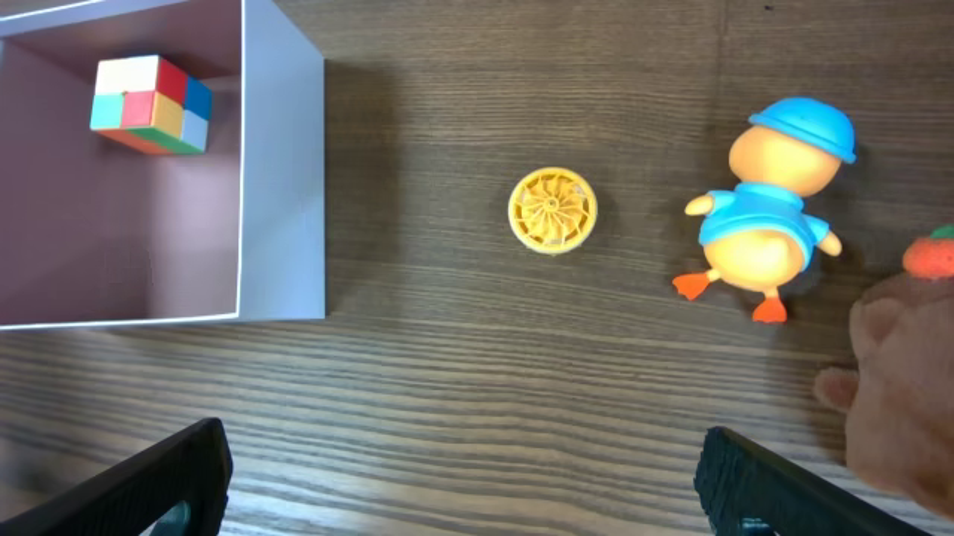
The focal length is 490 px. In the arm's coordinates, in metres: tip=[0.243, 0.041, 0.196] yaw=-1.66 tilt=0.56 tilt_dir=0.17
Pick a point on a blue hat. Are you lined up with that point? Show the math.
Blue hat: pixel (802, 118)
Where the gripper would land: (528, 360)
Error right in the picture ≈ 0.142 m
Error up in the picture ≈ 0.126 m
Picture right, in the arm's axes = (cos(yaw), sin(yaw)) = (cos(-1.66), sin(-1.66)) = (-0.089, -0.996)
Picture up, in the arm's axes = (-sin(yaw), cos(yaw)) = (0.996, -0.089)
Move = error right × picture right + error up × picture up = 0.142 × (-0.089, -0.996) + 0.126 × (0.996, -0.089) = (0.113, -0.153) m
Goal = tip + move = (0.243, 0.041) + (0.113, -0.153) = (0.356, -0.112) m
Length of the move = √(0.113² + (-0.153)²) = 0.190 m
Lined up (within 0.02 m)? 0.190 ≥ 0.02, so no
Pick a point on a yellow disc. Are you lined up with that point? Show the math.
Yellow disc: pixel (552, 210)
Where the gripper would land: (528, 360)
Error right in the picture ≈ 0.016 m
Error up in the picture ≈ 0.089 m
Picture right, in the arm's axes = (cos(yaw), sin(yaw)) = (cos(-1.66), sin(-1.66)) = (-0.089, -0.996)
Picture up, in the arm's axes = (-sin(yaw), cos(yaw)) = (0.996, -0.089)
Move = error right × picture right + error up × picture up = 0.016 × (-0.089, -0.996) + 0.089 × (0.996, -0.089) = (0.087, -0.024) m
Goal = tip + move = (0.243, 0.041) + (0.087, -0.024) = (0.330, 0.017) m
Length of the move = √(0.087² + (-0.024)²) = 0.090 m
Lined up (within 0.02 m)? 0.090 ≥ 0.02, so no
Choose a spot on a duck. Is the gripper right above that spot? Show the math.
Duck: pixel (760, 237)
Where the gripper would land: (528, 360)
Error right in the picture ≈ 0.120 m
Error up in the picture ≈ 0.066 m
Picture right, in the arm's axes = (cos(yaw), sin(yaw)) = (cos(-1.66), sin(-1.66)) = (-0.089, -0.996)
Picture up, in the arm's axes = (-sin(yaw), cos(yaw)) = (0.996, -0.089)
Move = error right × picture right + error up × picture up = 0.120 × (-0.089, -0.996) + 0.066 × (0.996, -0.089) = (0.055, -0.125) m
Goal = tip + move = (0.243, 0.041) + (0.055, -0.125) = (0.298, -0.084) m
Length of the move = √(0.055² + (-0.125)²) = 0.137 m
Lined up (within 0.02 m)? 0.137 ≥ 0.02, so no
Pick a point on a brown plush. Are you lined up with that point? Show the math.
Brown plush: pixel (892, 395)
Where the gripper would land: (528, 360)
Error right in the picture ≈ 0.173 m
Error up in the picture ≈ -0.011 m
Picture right, in the arm's axes = (cos(yaw), sin(yaw)) = (cos(-1.66), sin(-1.66)) = (-0.089, -0.996)
Picture up, in the arm's axes = (-sin(yaw), cos(yaw)) = (0.996, -0.089)
Move = error right × picture right + error up × picture up = 0.173 × (-0.089, -0.996) + (-0.011) × (0.996, -0.089) = (-0.026, -0.171) m
Goal = tip + move = (0.243, 0.041) + (-0.026, -0.171) = (0.217, -0.130) m
Length of the move = √((-0.026)² + (-0.171)²) = 0.173 m
Lined up (within 0.02 m)? 0.173 ≥ 0.02, so no
